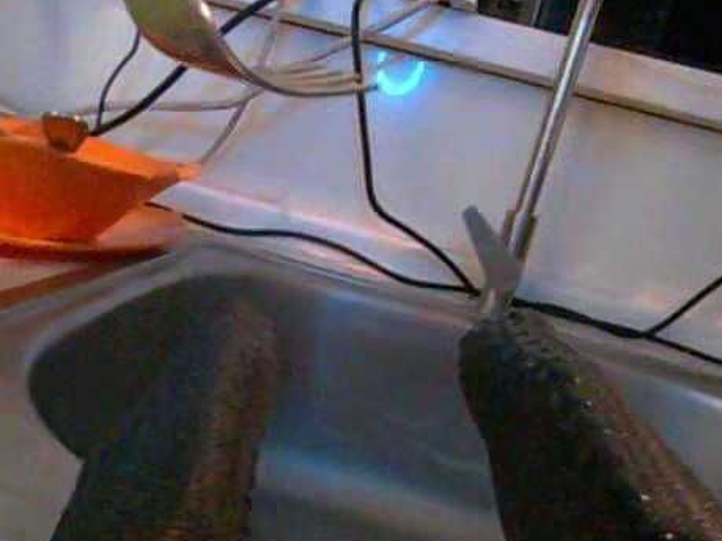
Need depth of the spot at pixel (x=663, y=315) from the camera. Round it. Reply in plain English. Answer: Around 0.57 m.
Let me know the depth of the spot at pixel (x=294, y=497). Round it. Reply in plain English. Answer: It's about 0.47 m away.
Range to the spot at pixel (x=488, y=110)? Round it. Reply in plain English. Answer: Roughly 0.54 m.
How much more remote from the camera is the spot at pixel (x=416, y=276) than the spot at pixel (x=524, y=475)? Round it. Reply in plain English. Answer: Something like 0.47 m.
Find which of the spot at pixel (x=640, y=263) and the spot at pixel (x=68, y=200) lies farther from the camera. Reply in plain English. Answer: The spot at pixel (x=640, y=263), by depth.
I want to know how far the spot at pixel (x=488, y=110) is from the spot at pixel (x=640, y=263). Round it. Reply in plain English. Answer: Approximately 0.19 m.
